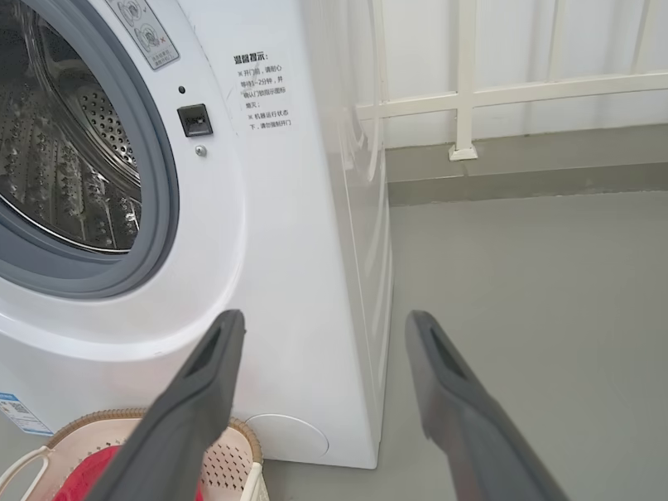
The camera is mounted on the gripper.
Operator: Find a white washing machine and give the pixel.
Robot: (295, 233)
Operator: Pick the nearer of the surface at (260, 233) and the white railing located at (569, 84).
Robot: The surface at (260, 233)
Operator: Please compute the straight-line distance between the surface at (478, 31) and the surface at (446, 1). I need it in mm. No need to be exact. Don't use digits.
Robot: One hundred twelve millimetres
Operator: Locate a cream basket with one point.
Robot: (233, 463)
Operator: Measure how far the surface at (529, 13) and the surface at (408, 211) are from each other. I need it in mm. No need to be exact. Don't use digits.
Robot: Five hundred seventy-five millimetres
